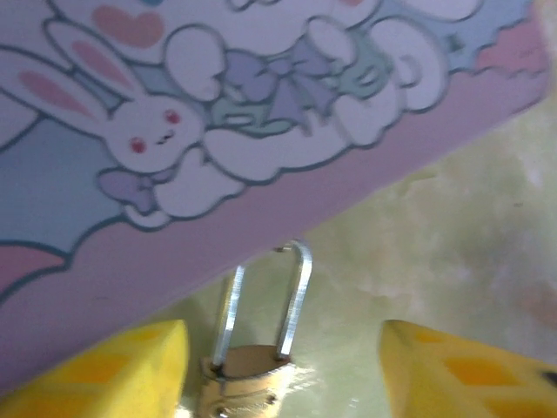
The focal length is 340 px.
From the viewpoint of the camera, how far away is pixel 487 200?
0.628ft

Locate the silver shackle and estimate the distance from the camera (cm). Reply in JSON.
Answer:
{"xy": [296, 292], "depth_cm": 10.4}

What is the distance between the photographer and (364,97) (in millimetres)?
67

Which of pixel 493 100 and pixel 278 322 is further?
pixel 278 322

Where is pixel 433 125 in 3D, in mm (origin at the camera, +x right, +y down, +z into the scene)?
(34, -18, 73)

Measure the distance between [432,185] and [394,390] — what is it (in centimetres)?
11.8

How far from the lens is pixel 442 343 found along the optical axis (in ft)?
0.246

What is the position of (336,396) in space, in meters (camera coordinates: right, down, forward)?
(0.024, 0.078, 0.140)

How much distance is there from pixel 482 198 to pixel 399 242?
0.066 m

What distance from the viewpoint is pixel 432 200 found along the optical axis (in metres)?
0.174

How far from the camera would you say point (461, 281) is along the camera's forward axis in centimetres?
17.6

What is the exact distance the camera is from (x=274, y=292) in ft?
0.440

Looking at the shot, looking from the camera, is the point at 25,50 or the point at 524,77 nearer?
the point at 25,50

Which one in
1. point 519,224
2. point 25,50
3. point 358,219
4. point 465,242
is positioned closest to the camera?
point 25,50

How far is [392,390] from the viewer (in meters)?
0.085

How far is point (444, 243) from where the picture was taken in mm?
174

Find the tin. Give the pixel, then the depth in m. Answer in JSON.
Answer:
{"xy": [218, 131], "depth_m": 0.054}

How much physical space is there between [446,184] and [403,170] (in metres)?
0.128

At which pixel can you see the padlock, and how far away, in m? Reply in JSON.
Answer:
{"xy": [248, 387], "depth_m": 0.105}

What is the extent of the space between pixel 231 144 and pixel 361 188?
26 millimetres
